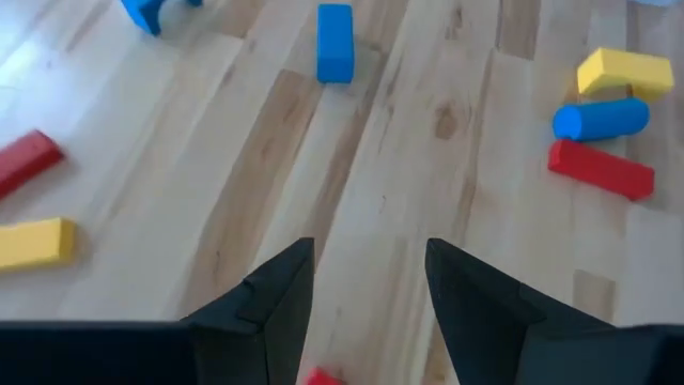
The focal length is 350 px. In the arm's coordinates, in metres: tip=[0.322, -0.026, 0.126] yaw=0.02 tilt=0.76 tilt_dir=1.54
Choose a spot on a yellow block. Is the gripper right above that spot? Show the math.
Yellow block: at (36, 242)
Spot straight below the gripper: (349, 305)
Gap right in the picture ≈ -0.211 m
Gap up in the picture ≈ 0.037 m
Picture right, in the arm's axes = (cos(yaw), sin(yaw)) = (cos(0.02), sin(0.02)) = (1.000, 0.020)
Picture up, in the arm's axes = (-sin(yaw), cos(yaw)) = (-0.020, 1.000)
Move = gap right × picture right + gap up × picture up = -0.211 × (1.000, 0.020) + 0.037 × (-0.020, 1.000) = (-0.212, 0.033) m
New position = tip + move = (0.322, -0.026) + (-0.212, 0.033) = (0.110, 0.007) m
Length of the move = √((-0.212)² + 0.033²) = 0.215 m
Lined up (within 0.02 m)? 0.215 ≥ 0.02, so no
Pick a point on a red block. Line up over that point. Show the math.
Red block: at (580, 162)
Spot straight below the gripper: (349, 305)
Gap right in the picture ≈ 0.186 m
Gap up in the picture ≈ 0.109 m
Picture right, in the arm's axes = (cos(yaw), sin(yaw)) = (cos(0.02), sin(0.02)) = (1.000, 0.020)
Picture up, in the arm's axes = (-sin(yaw), cos(yaw)) = (-0.020, 1.000)
Move = gap right × picture right + gap up × picture up = 0.186 × (1.000, 0.020) + 0.109 × (-0.020, 1.000) = (0.184, 0.113) m
New position = tip + move = (0.322, -0.026) + (0.184, 0.113) = (0.506, 0.087) m
Length of the move = √(0.184² + 0.113²) = 0.216 m
Lined up before the move (within 0.02 m)? 0.216 ≥ 0.02, so no
